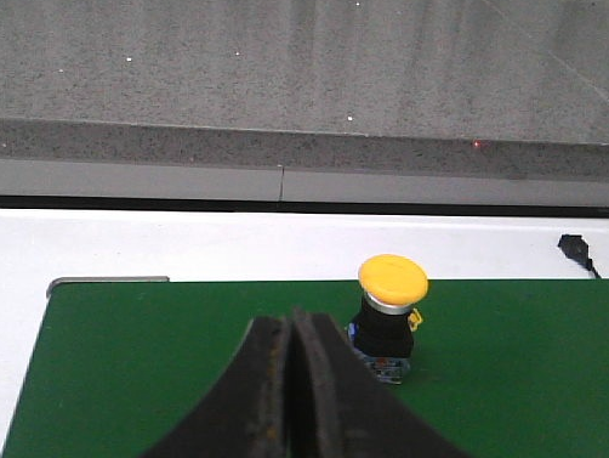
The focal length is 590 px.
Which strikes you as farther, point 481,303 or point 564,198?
point 564,198

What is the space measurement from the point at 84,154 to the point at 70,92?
0.070 m

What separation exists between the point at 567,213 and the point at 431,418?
40.7 cm

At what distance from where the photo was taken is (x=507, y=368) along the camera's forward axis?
0.384 meters

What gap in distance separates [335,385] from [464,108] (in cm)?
59.4

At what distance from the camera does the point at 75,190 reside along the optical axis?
581 mm

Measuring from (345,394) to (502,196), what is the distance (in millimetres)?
599

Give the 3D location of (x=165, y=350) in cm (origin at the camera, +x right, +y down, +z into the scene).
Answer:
(-8.6, 7.5, 36.6)

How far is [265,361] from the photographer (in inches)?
3.82

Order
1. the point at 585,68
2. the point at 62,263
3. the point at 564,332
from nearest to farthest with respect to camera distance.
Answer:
the point at 564,332 < the point at 62,263 < the point at 585,68

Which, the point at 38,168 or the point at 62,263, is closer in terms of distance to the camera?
the point at 62,263

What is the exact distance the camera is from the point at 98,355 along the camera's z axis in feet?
1.175

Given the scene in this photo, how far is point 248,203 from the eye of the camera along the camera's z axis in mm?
618

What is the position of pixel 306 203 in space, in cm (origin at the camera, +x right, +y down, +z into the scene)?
(0.2, -2.7, 62.8)

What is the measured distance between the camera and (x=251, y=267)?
0.542 meters

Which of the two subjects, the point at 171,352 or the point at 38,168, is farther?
the point at 38,168

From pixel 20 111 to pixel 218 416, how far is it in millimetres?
532

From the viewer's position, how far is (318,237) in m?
0.589

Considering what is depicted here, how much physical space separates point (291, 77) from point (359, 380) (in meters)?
0.604

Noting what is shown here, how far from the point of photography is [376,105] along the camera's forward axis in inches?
24.59

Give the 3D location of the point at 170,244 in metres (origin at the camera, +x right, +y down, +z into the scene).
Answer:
(-0.126, 0.015, 0.554)

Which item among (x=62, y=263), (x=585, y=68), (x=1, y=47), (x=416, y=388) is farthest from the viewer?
(x=585, y=68)

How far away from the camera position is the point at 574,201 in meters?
0.661
